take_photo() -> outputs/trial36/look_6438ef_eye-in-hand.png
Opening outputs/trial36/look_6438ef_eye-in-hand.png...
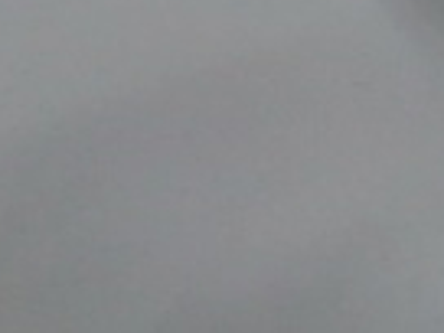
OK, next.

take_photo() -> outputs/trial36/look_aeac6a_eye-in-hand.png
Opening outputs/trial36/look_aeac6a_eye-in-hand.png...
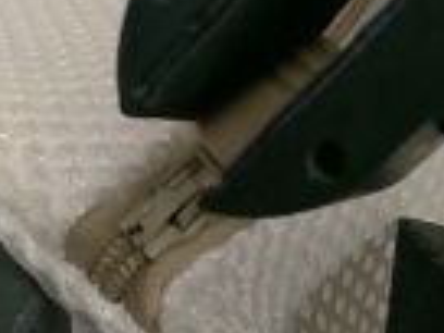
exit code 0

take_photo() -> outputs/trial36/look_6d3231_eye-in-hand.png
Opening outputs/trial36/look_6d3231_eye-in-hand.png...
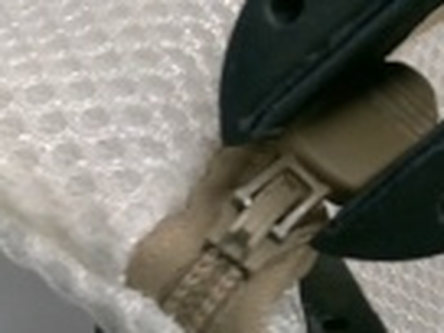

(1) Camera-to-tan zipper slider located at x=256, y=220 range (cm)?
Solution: 6.4
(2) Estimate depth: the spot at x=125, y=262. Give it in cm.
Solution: 6.6
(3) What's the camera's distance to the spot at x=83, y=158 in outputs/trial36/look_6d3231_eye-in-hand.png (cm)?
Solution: 7.1
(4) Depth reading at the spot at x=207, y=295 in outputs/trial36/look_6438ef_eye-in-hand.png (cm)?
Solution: 15.8
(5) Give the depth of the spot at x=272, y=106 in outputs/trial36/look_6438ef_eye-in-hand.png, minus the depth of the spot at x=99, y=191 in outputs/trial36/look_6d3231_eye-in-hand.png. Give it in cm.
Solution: 12.1
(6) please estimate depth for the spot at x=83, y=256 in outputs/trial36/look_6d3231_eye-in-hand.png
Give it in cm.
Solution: 6.7
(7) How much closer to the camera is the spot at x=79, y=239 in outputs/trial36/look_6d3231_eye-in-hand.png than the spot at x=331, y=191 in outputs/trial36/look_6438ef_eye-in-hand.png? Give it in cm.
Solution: 10.8
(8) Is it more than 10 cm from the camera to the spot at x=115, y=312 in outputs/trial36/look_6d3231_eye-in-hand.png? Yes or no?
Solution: No
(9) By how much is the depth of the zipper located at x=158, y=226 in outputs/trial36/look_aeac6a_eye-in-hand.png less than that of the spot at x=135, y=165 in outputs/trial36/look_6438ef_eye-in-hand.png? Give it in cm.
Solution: 9.3
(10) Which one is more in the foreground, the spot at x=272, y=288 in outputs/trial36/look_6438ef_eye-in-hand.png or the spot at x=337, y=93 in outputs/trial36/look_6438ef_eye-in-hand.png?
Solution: spot at x=272, y=288 in outputs/trial36/look_6438ef_eye-in-hand.png
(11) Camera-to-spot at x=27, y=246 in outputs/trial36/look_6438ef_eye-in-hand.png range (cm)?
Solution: 16.4
